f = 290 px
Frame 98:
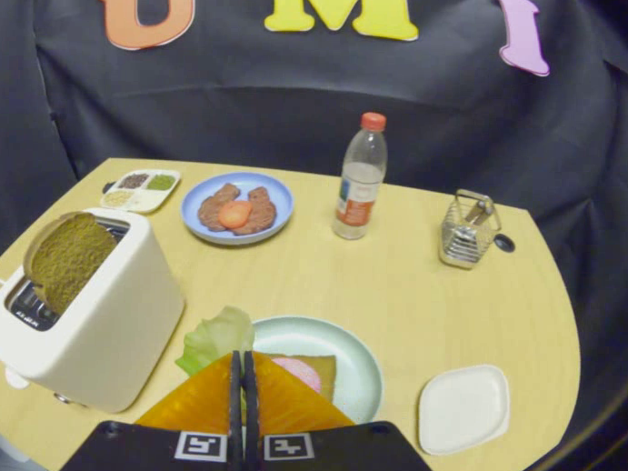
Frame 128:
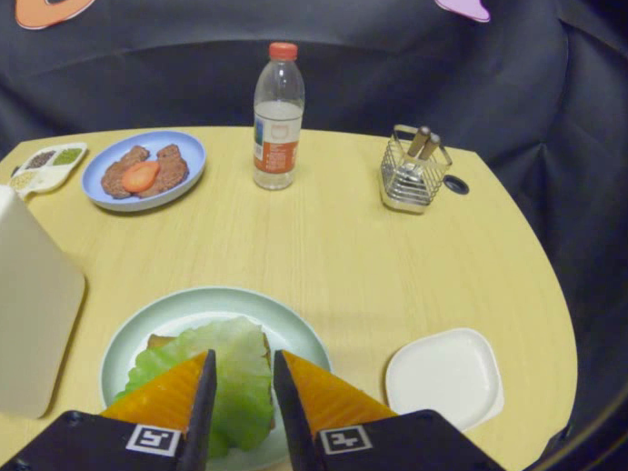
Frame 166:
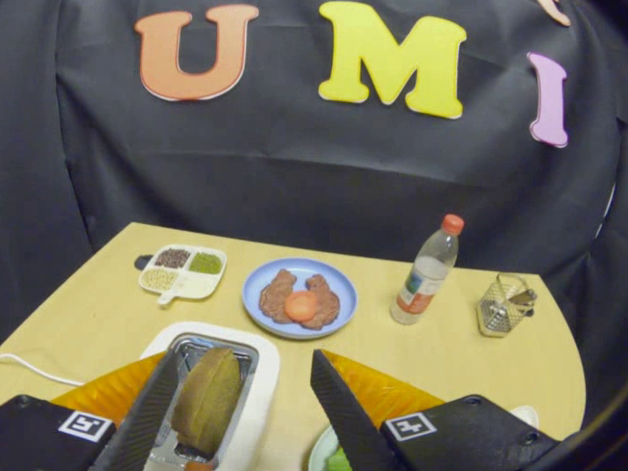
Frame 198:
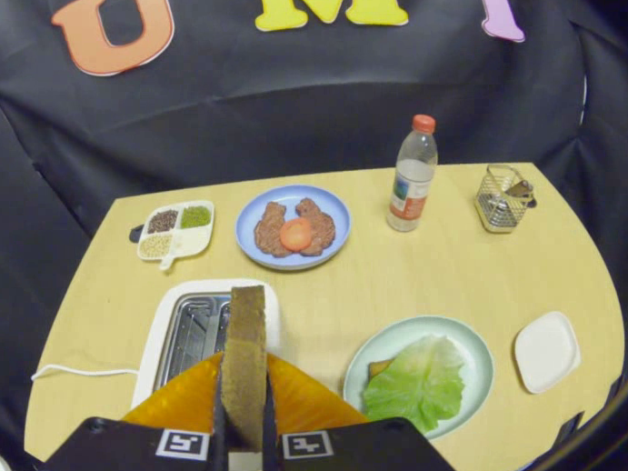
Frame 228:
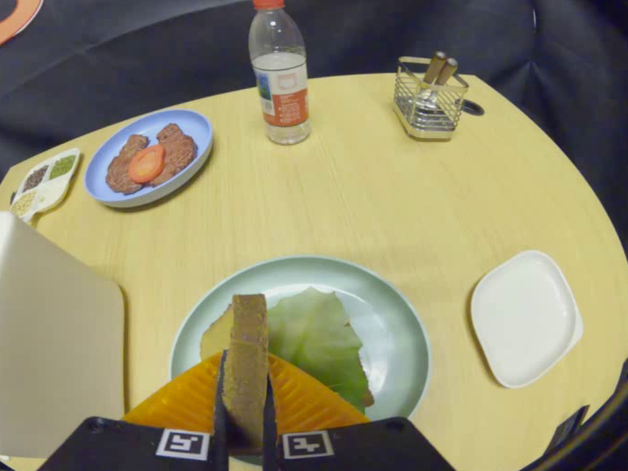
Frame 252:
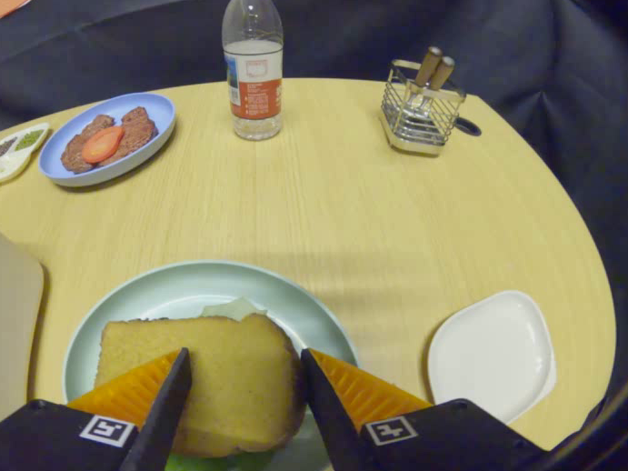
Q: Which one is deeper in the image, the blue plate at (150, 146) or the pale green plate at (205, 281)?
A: the blue plate
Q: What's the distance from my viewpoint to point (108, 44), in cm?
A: 36.5 cm
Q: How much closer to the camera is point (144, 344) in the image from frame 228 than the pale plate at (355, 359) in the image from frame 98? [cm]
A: 8.6 cm
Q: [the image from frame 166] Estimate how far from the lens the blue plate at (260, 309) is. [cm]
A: 48.9 cm
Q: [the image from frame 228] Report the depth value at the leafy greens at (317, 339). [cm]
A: 20.7 cm
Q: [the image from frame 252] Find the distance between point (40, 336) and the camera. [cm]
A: 15.6 cm
